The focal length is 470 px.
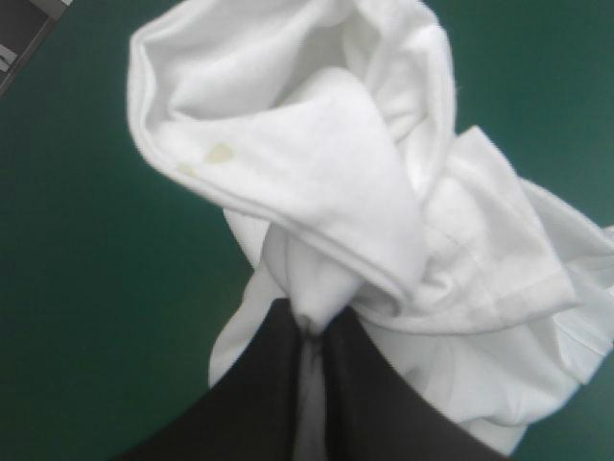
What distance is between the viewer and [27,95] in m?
0.516

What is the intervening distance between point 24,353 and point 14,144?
22.3 cm

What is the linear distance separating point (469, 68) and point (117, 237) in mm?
298

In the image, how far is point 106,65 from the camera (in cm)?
47.4

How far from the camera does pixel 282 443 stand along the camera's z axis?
2.50 inches

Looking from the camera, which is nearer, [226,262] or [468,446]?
[468,446]

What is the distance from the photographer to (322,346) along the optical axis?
4.19 inches

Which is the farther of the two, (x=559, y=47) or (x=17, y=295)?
(x=17, y=295)

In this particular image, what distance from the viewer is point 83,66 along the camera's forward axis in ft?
1.605

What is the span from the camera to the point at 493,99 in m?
0.305

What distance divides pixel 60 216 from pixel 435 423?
432 millimetres

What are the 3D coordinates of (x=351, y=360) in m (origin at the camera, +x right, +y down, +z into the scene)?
(0.008, 0.028, 0.088)

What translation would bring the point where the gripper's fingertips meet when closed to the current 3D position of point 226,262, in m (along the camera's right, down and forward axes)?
(-0.058, 0.007, 0.218)

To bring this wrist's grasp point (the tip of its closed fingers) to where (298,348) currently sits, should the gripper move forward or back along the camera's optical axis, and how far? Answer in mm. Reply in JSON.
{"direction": "back", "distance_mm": 24}

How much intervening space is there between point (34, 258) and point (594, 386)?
429mm

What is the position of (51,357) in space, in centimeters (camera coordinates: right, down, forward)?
(-20.2, 11.9, 38.0)

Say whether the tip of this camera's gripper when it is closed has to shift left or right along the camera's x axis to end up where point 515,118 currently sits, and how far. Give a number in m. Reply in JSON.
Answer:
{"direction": "right", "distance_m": 0.128}

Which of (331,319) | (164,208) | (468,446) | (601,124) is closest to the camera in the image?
(468,446)

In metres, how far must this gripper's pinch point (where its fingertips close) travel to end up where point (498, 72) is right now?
0.255

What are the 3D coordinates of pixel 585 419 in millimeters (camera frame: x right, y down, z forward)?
(134, 101, 228)

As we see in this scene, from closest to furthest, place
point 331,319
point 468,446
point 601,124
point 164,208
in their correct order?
point 468,446 → point 331,319 → point 601,124 → point 164,208

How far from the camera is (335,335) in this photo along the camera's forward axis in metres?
0.098

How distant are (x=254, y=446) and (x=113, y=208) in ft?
1.238

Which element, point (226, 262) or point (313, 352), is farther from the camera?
point (226, 262)

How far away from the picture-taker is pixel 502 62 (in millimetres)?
311

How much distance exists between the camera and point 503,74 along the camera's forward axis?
308 millimetres

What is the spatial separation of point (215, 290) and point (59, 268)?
161 mm
